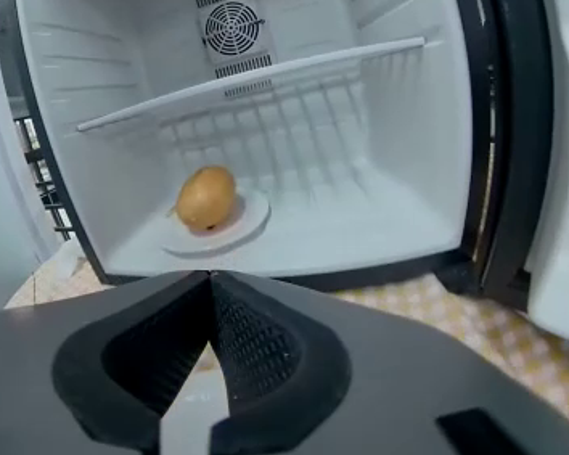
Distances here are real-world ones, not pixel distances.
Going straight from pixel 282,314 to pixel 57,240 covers 183.6 cm.
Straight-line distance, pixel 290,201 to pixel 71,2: 40.9 cm.
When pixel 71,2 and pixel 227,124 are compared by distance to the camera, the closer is pixel 71,2.
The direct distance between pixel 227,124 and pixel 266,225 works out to 18.7 cm.
